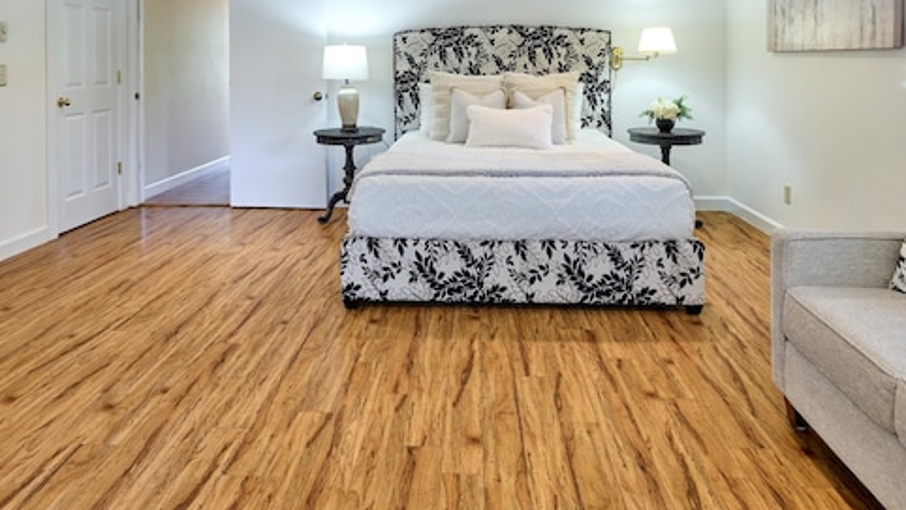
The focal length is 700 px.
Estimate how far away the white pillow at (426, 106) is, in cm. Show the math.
Endpoints: (425, 82), (426, 137)
Physical span ≈ 40.8 cm
Apparent span = √((426 - 425)² + (137 - 82)²) = 55 px
Distance from the camera = focal length × physical span / apparent span = 700 × 40.8 / 55 = 519.3 cm
